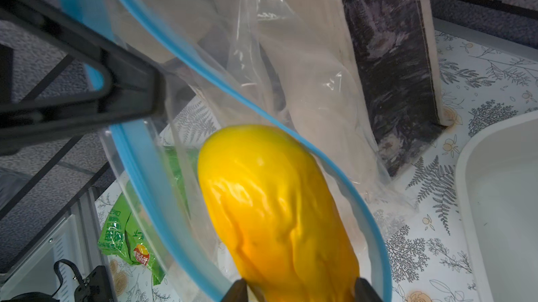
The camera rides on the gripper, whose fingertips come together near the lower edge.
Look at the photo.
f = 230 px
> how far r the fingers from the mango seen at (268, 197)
43 millimeters
